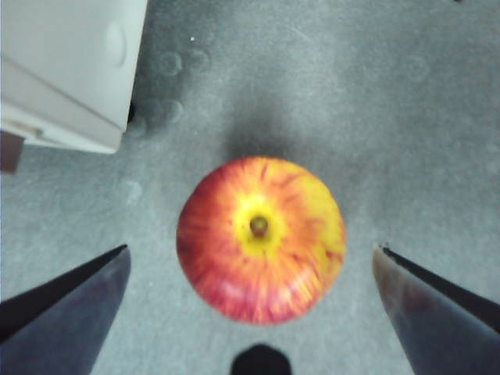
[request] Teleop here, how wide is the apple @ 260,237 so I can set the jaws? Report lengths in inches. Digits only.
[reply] 2.8
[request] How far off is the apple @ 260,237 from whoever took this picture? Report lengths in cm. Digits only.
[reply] 14.5
